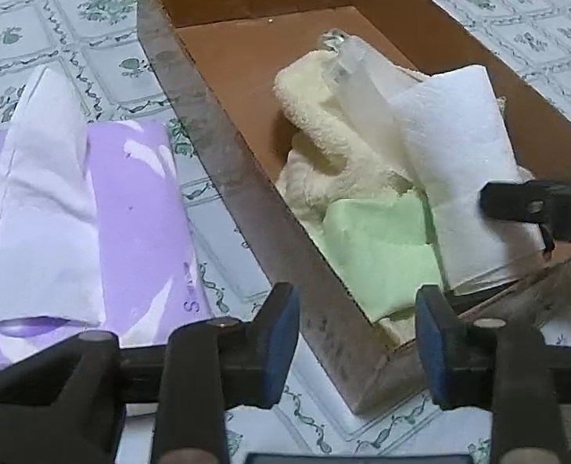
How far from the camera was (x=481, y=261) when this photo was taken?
0.277 m

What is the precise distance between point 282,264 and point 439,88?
0.120 meters

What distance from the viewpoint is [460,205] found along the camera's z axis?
0.282 meters

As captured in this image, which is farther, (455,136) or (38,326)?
(455,136)

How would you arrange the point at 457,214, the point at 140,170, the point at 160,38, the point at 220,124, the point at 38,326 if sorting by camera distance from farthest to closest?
the point at 160,38 > the point at 220,124 > the point at 457,214 > the point at 140,170 > the point at 38,326

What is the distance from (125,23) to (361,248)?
287mm

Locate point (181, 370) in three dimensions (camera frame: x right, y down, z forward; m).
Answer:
(-0.016, 0.022, 0.089)

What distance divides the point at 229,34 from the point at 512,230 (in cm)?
28.8

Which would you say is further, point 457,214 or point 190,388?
point 457,214

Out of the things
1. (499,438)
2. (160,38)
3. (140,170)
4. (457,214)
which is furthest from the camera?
(160,38)

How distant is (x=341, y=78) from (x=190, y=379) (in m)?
0.273

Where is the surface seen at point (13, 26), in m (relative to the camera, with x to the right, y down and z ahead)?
(-0.228, -0.159, 0.422)

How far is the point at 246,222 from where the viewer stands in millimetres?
316

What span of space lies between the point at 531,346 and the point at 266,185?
0.650 ft

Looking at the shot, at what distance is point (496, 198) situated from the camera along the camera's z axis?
25.7 centimetres

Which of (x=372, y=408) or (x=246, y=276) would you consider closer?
(x=372, y=408)

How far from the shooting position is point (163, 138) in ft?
0.937

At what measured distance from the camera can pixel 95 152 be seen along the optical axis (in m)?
0.259

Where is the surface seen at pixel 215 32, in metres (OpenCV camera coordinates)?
(-0.059, -0.159, 0.452)

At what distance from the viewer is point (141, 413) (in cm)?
25.0

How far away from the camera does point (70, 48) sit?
41.5 centimetres

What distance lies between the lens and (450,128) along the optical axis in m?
0.284

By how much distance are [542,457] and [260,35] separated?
44.4cm
